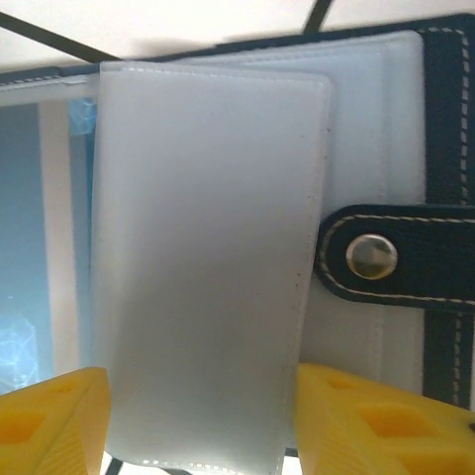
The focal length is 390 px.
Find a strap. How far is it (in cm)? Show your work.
Position in the image: (425, 256)
Opposite edges: (411, 306), (413, 206)
Span in pixels = sqrt((413 - 411)^2 + (306 - 206)^2) = 100 px
Actual span ≈ 2.1 cm
Distance = focal length * actual span / span in pixels = 390 * 2.1 / 100 = 8.2 cm
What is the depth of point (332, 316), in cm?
9.1
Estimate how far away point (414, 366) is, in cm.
9.0
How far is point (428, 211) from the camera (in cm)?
7.7
